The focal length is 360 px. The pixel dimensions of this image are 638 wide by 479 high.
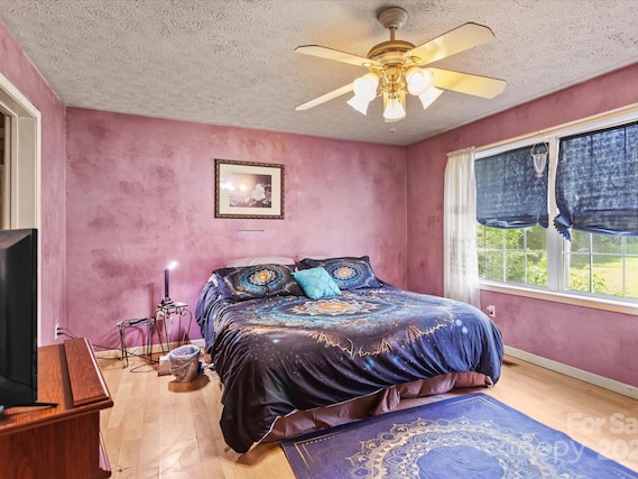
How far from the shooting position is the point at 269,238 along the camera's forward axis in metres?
4.11

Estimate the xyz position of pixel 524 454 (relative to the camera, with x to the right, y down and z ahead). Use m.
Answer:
(1.09, 1.14, 1.88)

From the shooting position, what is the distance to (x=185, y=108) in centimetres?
333

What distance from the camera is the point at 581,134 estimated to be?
2821 millimetres

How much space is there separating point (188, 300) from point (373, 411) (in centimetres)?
231

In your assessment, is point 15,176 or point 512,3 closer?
point 512,3

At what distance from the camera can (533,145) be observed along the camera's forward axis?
3197 millimetres

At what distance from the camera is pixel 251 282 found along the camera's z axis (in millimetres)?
3246

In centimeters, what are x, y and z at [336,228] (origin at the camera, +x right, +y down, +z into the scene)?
(23, -14, 443)

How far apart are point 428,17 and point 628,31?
1217 millimetres

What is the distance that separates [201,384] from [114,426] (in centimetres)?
71

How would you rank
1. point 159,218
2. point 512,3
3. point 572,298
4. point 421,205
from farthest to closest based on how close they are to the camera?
point 421,205 → point 159,218 → point 572,298 → point 512,3

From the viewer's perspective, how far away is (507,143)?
3.37 m

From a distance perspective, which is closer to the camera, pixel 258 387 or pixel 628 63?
pixel 258 387

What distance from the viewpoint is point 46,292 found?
8.89 feet

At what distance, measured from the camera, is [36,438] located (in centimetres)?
86

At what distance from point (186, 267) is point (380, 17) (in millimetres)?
2930

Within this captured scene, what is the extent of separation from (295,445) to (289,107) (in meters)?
2.72

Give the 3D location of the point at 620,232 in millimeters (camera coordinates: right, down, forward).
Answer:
(2221, -49, 2599)

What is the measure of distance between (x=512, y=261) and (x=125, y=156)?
394 cm

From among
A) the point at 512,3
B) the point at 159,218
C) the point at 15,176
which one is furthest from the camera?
the point at 159,218

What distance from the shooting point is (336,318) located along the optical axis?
2.50m

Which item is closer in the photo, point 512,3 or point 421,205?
point 512,3
